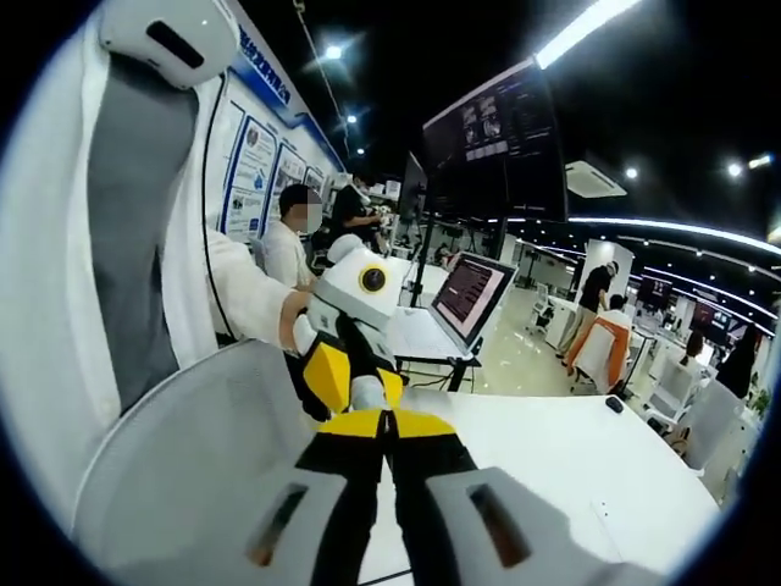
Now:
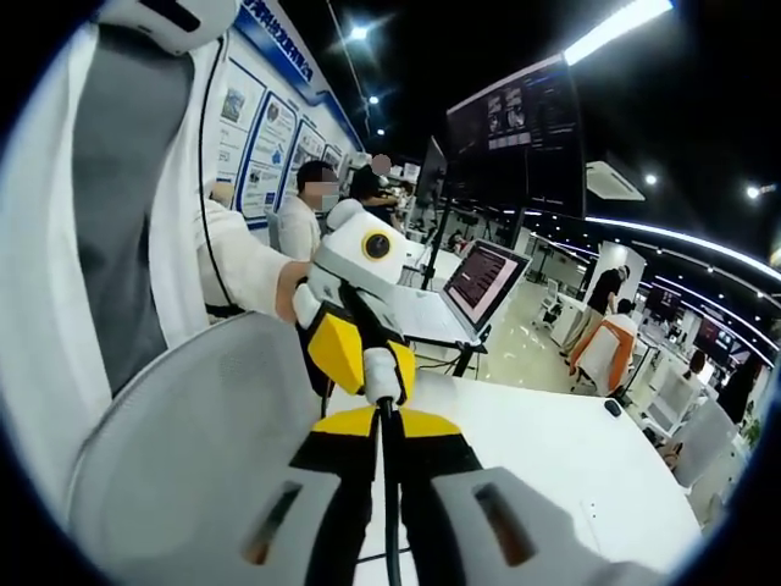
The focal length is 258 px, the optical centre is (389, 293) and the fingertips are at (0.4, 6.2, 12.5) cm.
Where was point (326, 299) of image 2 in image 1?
[321, 329]
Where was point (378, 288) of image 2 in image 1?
[375, 319]
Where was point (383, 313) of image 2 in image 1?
[377, 342]
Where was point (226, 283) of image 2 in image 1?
[227, 311]
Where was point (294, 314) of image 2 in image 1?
[294, 342]
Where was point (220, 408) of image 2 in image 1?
[222, 431]
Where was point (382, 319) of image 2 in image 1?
[375, 347]
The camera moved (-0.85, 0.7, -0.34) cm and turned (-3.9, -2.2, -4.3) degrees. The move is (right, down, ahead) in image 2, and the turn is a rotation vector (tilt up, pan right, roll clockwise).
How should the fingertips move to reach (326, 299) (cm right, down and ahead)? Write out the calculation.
In image 1: (321, 329)
Lens distortion: too large to triangulate
Depth ≈ 16.8 cm
Right of the camera = (x - centre x) · depth / focal length = (326 - 389) · 16.8 / 258 = -4.1 cm
Down from the camera = (y - centre y) · depth / focal length = (299 - 293) · 16.8 / 258 = 0.4 cm
Offset = (right, down, depth) - fingertips = (-4.1, 0.4, 16.8) - (0.4, 6.2, 12.5) = (-4.5, -5.8, 4.3) cm
Between the fingers? no
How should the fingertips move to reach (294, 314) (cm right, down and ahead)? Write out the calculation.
In image 1: (294, 342)
Lens distortion: small
With the camera's turn undone = (294, 342) rotated by (3.9, 2.2, 4.3) degrees = (303, 317)
Shift in x = 303 - 294 = 9 px, too small to triangulate
Depth ≈ 26.5 cm
Right of the camera ≈ -10.3 cm
Down from the camera ≈ 2.3 cm
Offset = (right, down, depth) - fingertips = (-10.3, 2.3, 26.5) - (0.4, 6.2, 12.5) = (-10.7, -3.9, 14.0) cm
Between the fingers? no
